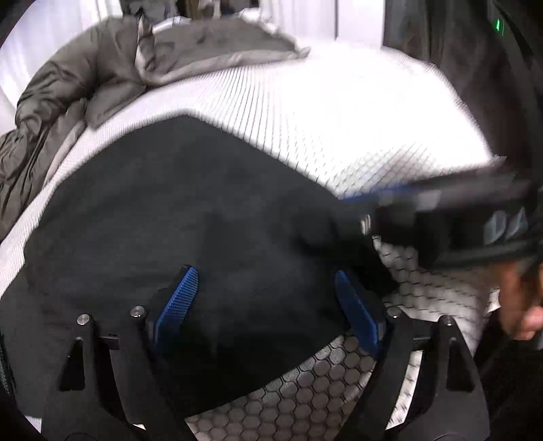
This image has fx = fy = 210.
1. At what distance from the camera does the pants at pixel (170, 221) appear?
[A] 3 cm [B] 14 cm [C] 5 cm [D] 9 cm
B
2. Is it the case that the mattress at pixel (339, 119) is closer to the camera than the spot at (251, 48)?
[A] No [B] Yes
B
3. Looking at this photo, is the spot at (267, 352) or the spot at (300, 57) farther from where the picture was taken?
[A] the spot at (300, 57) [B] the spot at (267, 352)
A
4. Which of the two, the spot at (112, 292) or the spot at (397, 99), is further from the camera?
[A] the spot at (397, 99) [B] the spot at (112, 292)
A
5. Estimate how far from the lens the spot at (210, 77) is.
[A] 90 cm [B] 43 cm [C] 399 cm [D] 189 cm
B
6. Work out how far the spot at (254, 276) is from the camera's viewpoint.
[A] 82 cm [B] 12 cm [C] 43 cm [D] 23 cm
B
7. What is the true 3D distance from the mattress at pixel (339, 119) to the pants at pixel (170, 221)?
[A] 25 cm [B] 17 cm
A
